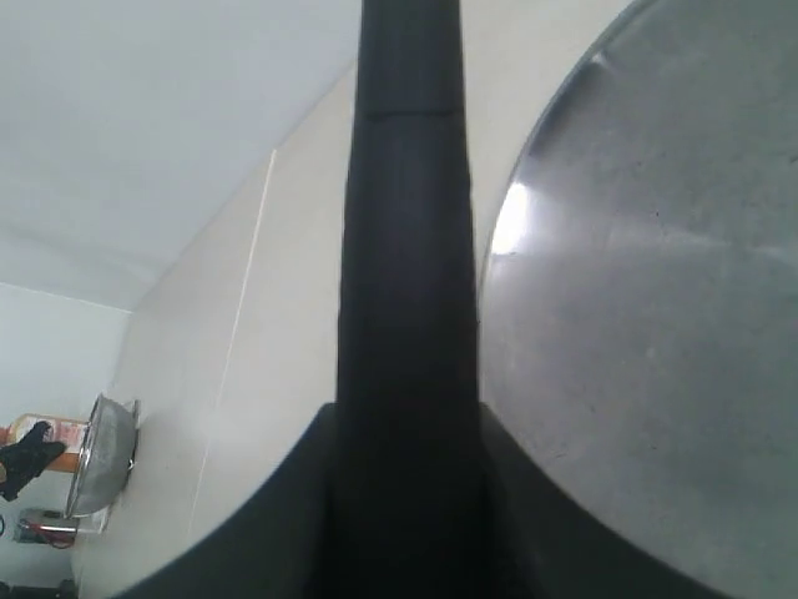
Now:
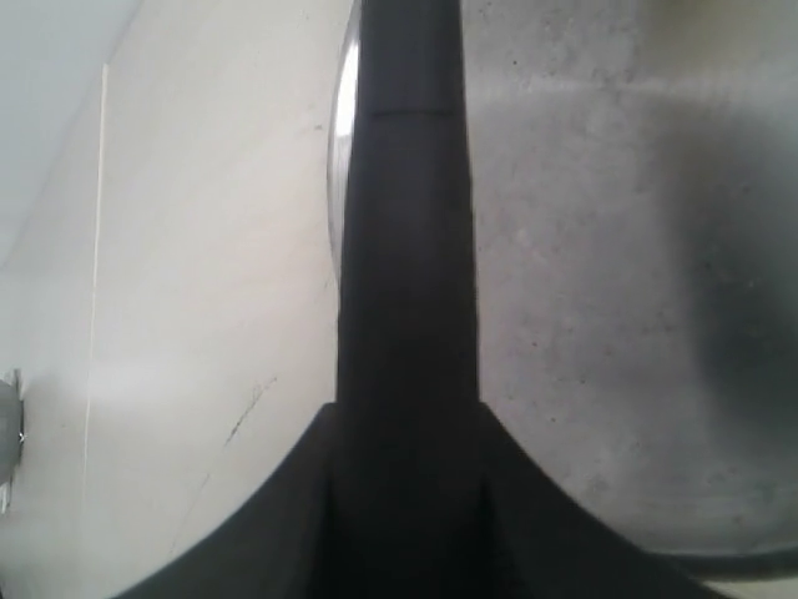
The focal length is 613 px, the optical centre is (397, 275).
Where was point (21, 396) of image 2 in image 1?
[138, 425]
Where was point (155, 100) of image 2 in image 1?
[317, 187]
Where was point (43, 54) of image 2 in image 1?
[226, 136]
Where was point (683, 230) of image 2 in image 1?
[793, 371]
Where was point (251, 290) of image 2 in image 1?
hidden
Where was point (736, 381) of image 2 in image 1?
out of view
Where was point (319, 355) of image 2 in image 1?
hidden
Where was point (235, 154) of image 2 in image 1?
hidden
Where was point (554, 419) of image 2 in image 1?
[666, 514]
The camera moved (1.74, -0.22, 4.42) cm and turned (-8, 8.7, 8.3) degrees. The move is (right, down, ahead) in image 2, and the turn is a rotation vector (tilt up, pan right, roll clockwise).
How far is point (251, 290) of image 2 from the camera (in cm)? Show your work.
Match in image 1: hidden, so can't triangulate
Depth ~ 30.5 cm
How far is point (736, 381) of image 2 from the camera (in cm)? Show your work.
Match in image 1: out of view, so can't triangulate
Depth ~ 11.2 cm
